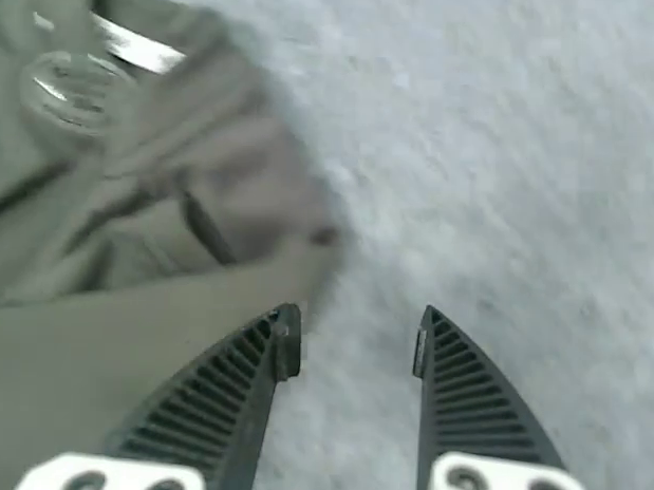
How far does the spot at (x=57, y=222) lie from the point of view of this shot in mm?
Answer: 172 millimetres
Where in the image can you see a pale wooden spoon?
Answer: I can't answer that: there isn't a pale wooden spoon in the photo.
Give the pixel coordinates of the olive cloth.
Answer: (x=103, y=305)
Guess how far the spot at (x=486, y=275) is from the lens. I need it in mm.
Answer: 184 millimetres
